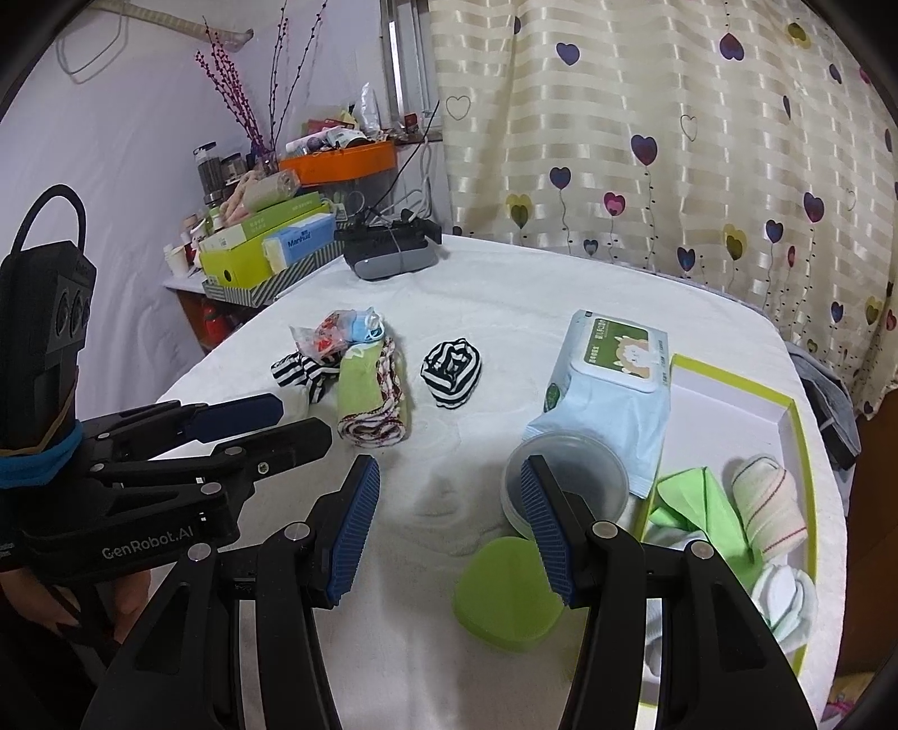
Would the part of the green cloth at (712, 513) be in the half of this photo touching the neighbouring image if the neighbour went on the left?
no
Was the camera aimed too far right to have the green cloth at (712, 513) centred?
no
